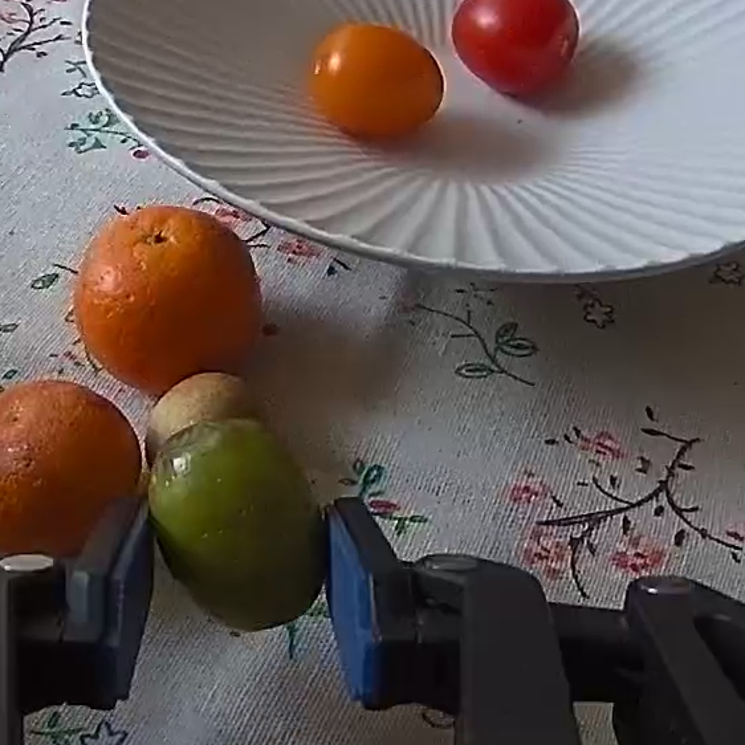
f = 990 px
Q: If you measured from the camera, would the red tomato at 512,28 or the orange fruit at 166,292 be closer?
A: orange fruit
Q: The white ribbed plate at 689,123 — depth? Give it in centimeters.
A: 25.3
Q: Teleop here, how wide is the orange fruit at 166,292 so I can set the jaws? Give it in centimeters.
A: 3.9
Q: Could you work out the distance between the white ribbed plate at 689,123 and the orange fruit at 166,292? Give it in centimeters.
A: 15.8
